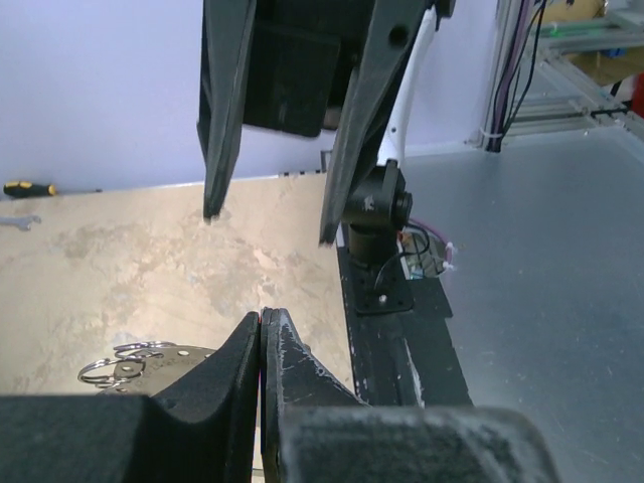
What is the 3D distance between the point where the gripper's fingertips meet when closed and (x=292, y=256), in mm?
473

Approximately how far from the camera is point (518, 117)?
0.875 metres

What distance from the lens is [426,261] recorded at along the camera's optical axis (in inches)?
22.97

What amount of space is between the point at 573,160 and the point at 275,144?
0.509 metres

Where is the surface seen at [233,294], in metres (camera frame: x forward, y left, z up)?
(0.567, 0.118, -0.070)

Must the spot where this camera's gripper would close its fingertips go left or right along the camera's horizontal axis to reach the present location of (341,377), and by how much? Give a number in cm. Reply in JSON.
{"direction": "right", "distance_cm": 3.9}

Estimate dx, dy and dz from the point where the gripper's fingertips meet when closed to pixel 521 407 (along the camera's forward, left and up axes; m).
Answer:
(0.282, -0.211, -0.135)

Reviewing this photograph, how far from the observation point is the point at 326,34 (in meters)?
0.186

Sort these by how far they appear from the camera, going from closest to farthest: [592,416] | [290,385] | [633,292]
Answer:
[290,385] → [592,416] → [633,292]

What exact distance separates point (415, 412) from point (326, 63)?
0.597 feet

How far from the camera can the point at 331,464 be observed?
0.031 m

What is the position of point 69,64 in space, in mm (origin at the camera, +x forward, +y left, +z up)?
(677, 414, 290)

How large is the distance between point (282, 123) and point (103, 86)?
2.096 ft

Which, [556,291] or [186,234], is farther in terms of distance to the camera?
[186,234]

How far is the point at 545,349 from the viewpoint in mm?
477

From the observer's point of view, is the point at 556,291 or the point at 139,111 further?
the point at 139,111

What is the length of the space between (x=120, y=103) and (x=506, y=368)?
2.322 feet

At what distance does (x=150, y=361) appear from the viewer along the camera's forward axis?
0.489 m

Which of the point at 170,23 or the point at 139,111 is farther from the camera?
the point at 139,111

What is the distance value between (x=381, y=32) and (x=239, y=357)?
5.05 inches

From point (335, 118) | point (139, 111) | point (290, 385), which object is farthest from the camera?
point (139, 111)

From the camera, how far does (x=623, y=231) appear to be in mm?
612

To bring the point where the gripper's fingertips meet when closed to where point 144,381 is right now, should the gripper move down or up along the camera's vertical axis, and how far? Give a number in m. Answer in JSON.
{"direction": "down", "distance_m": 0.132}

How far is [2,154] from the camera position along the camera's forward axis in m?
0.776

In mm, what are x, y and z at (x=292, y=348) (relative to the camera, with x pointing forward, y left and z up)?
(105, 7, -26)

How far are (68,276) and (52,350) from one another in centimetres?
13.7

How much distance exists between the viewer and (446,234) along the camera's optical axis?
0.626m
